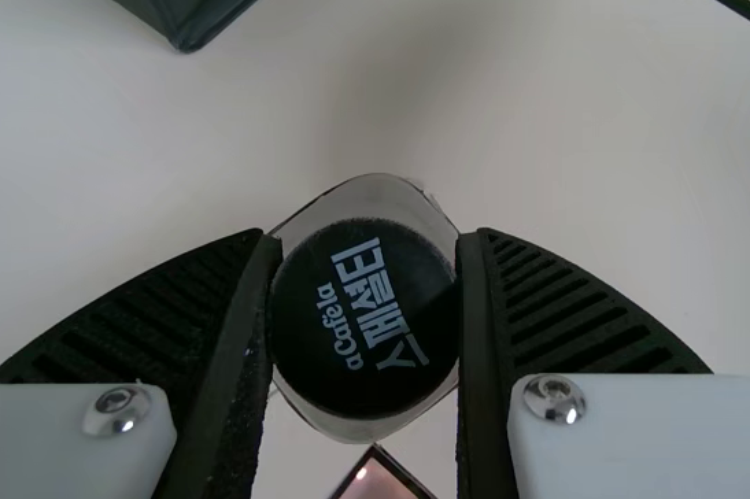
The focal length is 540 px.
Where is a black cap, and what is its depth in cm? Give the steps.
Location: (362, 299)
Edge pixels: (363, 220), (363, 418)
Span in the image = 418 - 220 = 198 px
True span ~ 4.0 cm
Depth = focal length * true span / span in the image = 540 * 4.0 / 198 = 10.9 cm
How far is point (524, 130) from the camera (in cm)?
33.6
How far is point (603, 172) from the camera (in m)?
0.331
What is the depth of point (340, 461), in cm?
26.9
